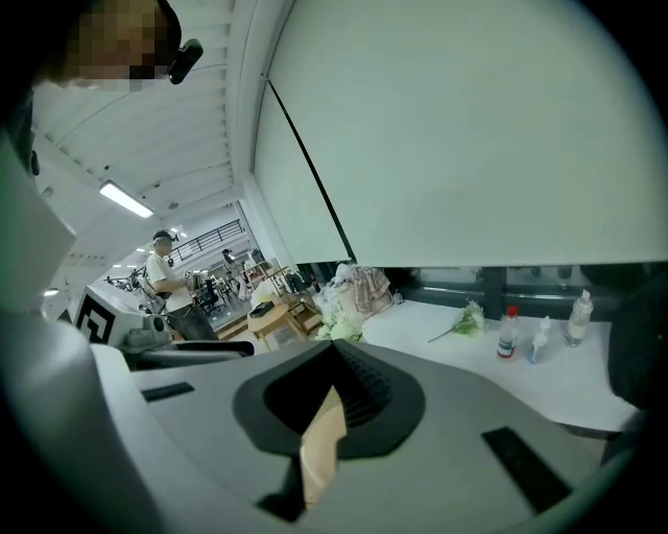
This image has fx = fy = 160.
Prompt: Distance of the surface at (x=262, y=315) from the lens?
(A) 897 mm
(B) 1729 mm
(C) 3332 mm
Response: (B)

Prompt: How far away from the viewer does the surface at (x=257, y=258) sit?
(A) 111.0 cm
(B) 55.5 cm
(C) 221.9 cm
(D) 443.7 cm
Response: (D)

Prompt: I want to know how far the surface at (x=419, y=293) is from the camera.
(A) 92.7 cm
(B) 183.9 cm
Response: (A)

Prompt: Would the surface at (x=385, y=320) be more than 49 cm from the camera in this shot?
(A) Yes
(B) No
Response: (A)

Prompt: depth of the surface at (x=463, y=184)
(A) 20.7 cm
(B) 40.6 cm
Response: (B)

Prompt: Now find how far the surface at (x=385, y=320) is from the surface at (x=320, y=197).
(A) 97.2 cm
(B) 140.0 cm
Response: (A)

